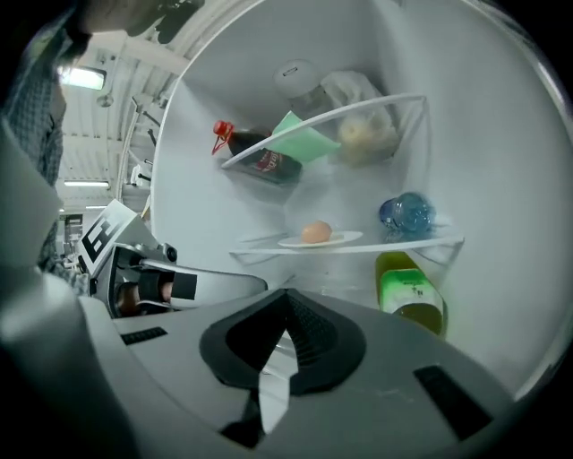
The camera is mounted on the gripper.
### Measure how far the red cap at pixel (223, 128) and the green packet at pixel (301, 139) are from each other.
About 15.7 centimetres.

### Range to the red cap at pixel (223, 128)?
About 22.2 centimetres.

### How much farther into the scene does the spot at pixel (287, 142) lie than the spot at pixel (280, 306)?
About 14.4 centimetres.

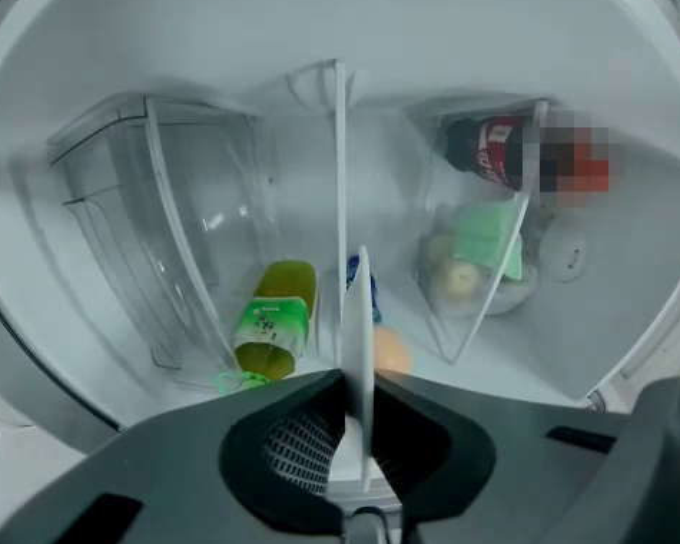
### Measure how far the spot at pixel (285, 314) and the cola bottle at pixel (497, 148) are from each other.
About 38.2 centimetres.

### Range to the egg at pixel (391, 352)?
About 12.7 centimetres.

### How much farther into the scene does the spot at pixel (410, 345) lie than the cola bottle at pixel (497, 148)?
About 17.6 centimetres.

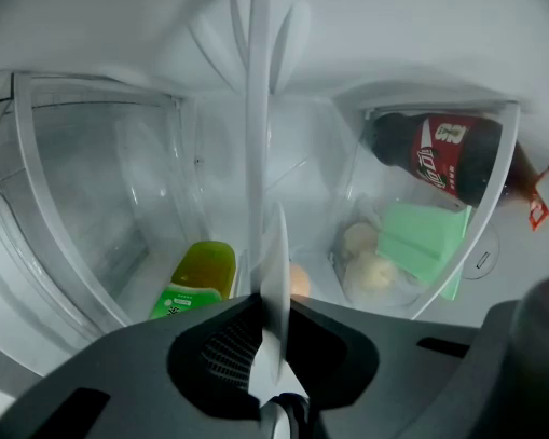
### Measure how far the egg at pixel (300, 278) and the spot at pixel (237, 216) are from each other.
About 28.9 centimetres.

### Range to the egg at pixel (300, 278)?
About 12.8 centimetres.

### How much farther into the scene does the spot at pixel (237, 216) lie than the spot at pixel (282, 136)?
About 9.0 centimetres.

